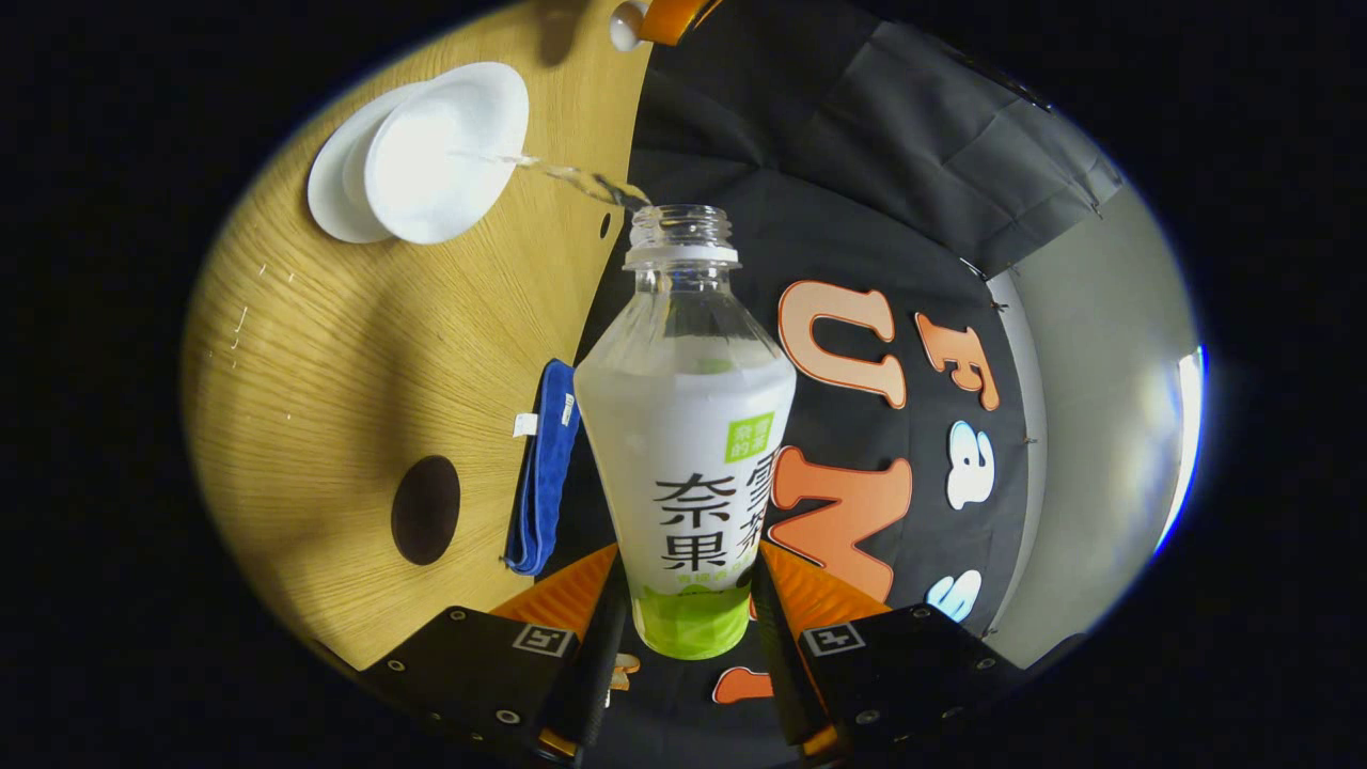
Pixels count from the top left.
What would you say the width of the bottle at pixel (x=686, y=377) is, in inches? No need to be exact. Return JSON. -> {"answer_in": 2}
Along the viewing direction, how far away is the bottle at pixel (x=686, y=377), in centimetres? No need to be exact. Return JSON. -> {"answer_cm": 7}
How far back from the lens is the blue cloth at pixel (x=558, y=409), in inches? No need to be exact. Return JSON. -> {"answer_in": 18}
